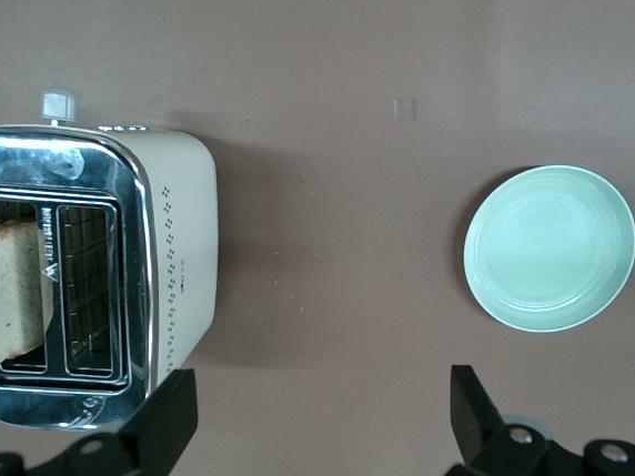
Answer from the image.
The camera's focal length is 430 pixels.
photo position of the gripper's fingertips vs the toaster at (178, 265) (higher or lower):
lower
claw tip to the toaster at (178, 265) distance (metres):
0.254
